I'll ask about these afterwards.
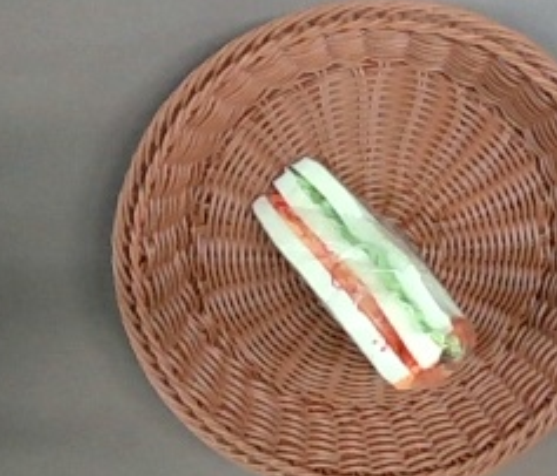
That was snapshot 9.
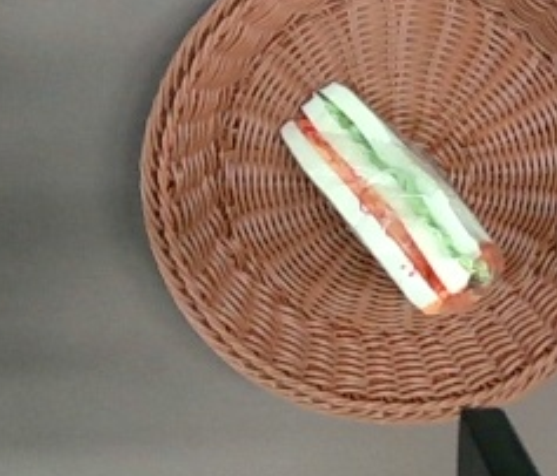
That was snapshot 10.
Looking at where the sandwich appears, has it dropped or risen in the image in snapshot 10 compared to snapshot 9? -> risen
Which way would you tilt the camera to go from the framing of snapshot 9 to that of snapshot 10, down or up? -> down
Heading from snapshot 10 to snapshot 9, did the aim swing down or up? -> up
